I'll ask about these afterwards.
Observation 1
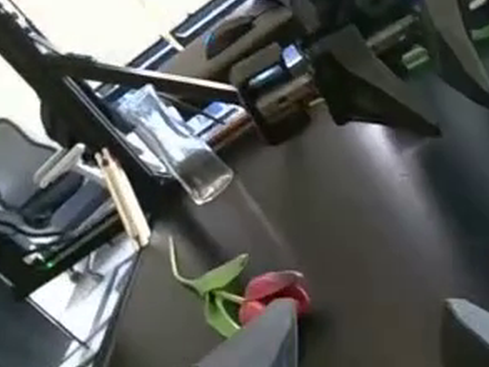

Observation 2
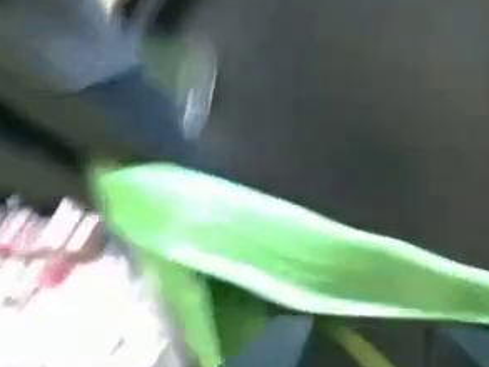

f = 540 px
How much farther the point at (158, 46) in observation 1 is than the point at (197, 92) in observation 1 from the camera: 2484 mm.
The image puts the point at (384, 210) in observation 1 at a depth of 399 mm.
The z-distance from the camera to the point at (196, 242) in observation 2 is 111 mm.
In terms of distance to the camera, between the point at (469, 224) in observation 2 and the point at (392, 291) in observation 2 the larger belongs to the point at (469, 224) in observation 2.
